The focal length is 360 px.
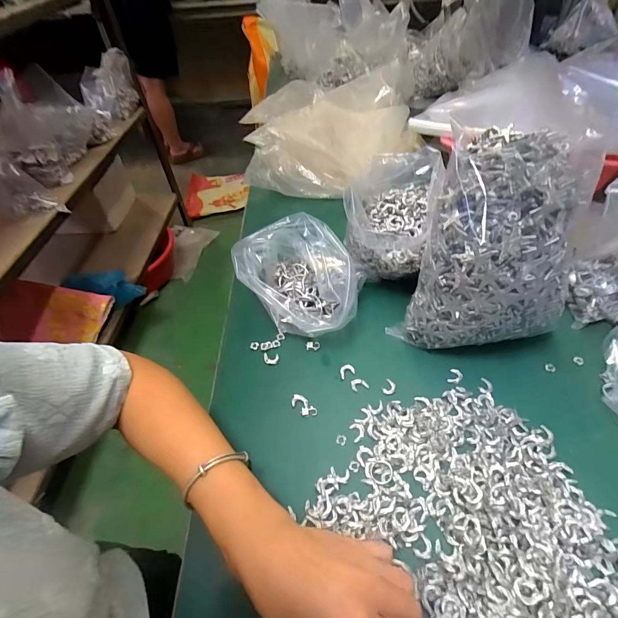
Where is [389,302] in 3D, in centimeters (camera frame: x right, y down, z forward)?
(10.9, -0.8, 49.1)

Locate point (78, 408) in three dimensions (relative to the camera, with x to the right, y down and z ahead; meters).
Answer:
(-0.179, 0.077, 0.280)

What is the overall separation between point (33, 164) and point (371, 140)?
0.880 metres

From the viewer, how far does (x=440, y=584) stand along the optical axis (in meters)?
0.279

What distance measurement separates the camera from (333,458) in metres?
0.354

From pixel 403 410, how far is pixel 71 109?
1227 mm

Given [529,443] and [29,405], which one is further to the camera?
[529,443]

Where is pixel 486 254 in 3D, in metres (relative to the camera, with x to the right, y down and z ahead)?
(0.158, -0.048, 0.320)

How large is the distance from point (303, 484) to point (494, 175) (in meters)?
0.333

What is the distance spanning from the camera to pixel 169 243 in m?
1.545

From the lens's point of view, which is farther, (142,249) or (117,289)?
(142,249)

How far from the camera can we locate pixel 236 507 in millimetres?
267

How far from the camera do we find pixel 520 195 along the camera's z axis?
321 millimetres

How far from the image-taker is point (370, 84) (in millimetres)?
824

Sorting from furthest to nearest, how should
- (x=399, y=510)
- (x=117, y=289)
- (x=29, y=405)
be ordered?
(x=117, y=289) > (x=399, y=510) > (x=29, y=405)

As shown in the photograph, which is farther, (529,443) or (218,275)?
(218,275)

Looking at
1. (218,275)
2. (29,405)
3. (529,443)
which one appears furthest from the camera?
(218,275)

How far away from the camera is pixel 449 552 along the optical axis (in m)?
0.299

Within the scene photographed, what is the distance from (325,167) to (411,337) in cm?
37.6

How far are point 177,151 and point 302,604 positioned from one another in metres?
2.456

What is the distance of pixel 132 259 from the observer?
1.495 meters

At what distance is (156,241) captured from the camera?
5.000 feet

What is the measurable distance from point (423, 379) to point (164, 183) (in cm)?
174.9
